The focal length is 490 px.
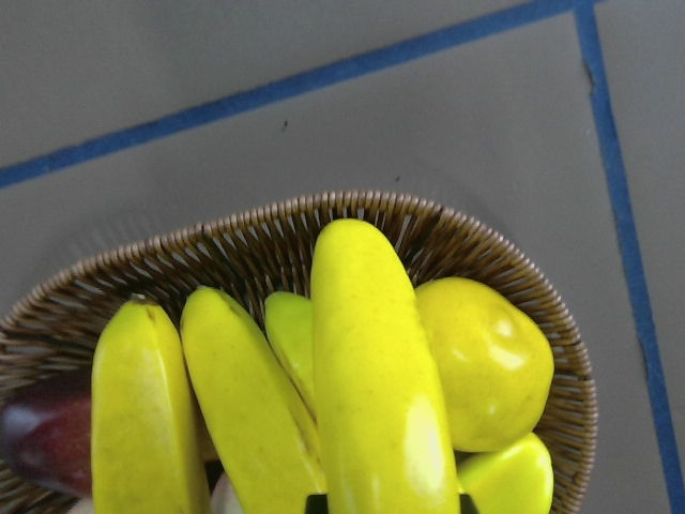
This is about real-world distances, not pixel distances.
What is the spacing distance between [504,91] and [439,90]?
0.033 m

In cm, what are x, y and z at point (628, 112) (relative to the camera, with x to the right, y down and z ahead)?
(14.7, -7.3, 25.5)

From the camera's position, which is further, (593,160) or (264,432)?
(593,160)

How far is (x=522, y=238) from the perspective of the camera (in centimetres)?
26.6

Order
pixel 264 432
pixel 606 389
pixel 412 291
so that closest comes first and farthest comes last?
pixel 412 291 → pixel 264 432 → pixel 606 389

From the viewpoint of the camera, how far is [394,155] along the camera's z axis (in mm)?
260

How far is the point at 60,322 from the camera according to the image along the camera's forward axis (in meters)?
0.245

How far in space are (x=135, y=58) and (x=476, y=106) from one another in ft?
0.583

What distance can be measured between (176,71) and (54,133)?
7.4 centimetres

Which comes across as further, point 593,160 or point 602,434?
point 602,434

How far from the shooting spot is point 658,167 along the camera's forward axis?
10.19 inches

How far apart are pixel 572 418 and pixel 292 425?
0.463 ft

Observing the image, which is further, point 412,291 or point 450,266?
point 450,266

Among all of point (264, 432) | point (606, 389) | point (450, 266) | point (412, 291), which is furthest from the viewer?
point (606, 389)

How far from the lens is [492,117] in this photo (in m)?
0.256

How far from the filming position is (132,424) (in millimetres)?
191

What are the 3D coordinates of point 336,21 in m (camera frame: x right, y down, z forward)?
(-0.004, -0.118, 0.250)

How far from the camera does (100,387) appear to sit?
19.7 centimetres

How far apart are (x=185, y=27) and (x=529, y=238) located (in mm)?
210

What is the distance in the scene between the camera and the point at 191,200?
0.266 metres

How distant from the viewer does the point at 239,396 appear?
0.202 m

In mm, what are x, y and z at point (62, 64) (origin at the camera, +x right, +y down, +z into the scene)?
(-146, -99, 256)

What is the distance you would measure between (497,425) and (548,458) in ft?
0.169
